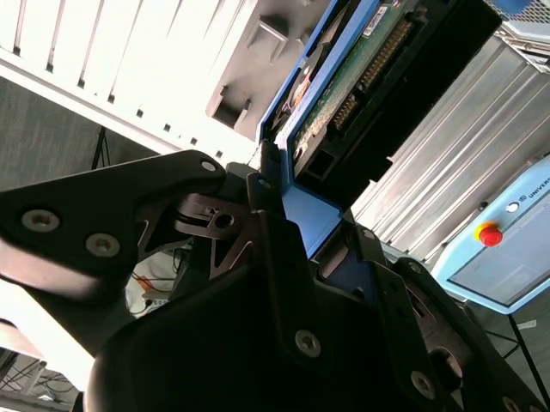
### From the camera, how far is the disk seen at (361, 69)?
Around 4.5 in.

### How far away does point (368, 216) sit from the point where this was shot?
Around 21.3 in.

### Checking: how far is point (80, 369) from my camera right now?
Around 2.5 in.

